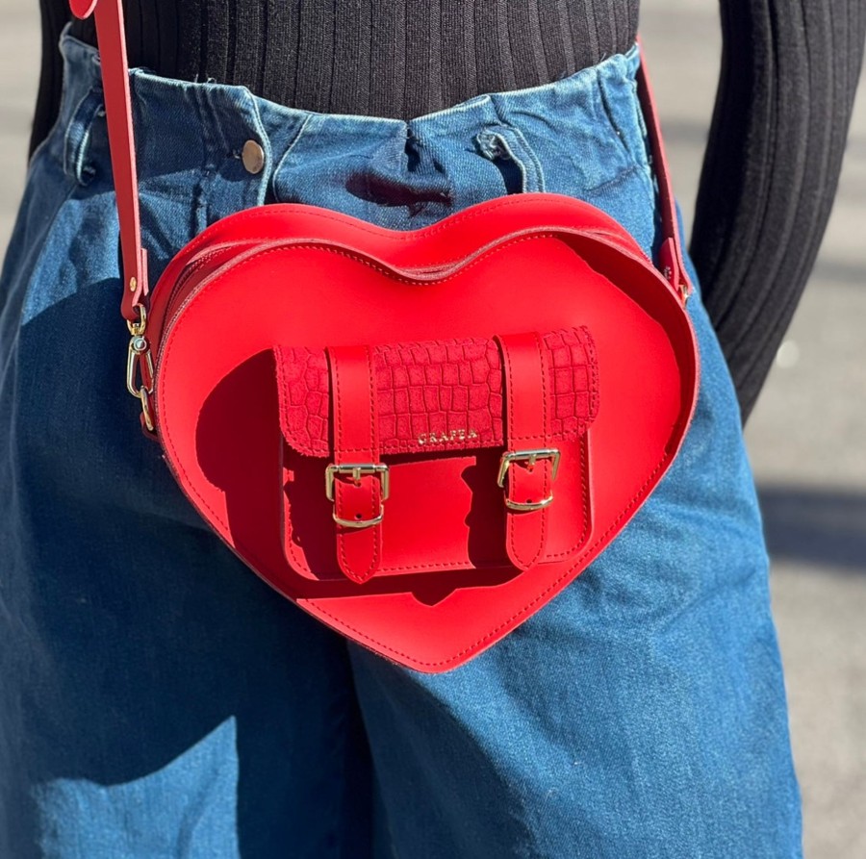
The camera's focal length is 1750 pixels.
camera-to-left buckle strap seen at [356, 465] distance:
79.7 cm
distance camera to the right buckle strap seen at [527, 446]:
80.6 cm
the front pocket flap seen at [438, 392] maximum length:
14.4 cm
